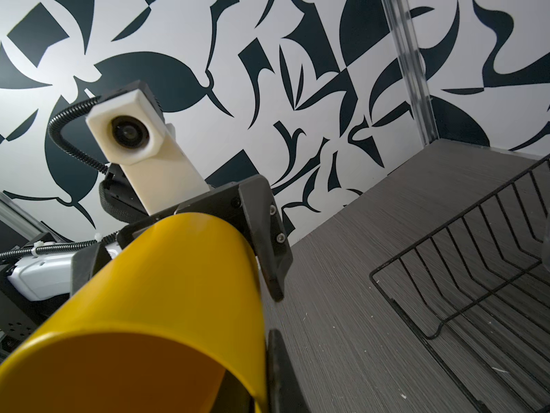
> Looking at this photo, what's the depth of point <269, 95> (metres)? Reply in plain English.
Its depth is about 0.567 m.
> Tell me how far it is between point <110, 110> and point <175, 298>. In metres, please. Reply in plain English.
It's about 0.108 m.
> depth of point <110, 110>
In metres, please. Reply in plain English.
Looks like 0.122 m.
> Who is nearer to the camera, point <175, 298> or point <275, 29>? Reply in plain English.
Closer: point <175, 298>
> What is the depth value of point <13, 147> (metres)? Reply in plain English.
Depth: 0.478 m.
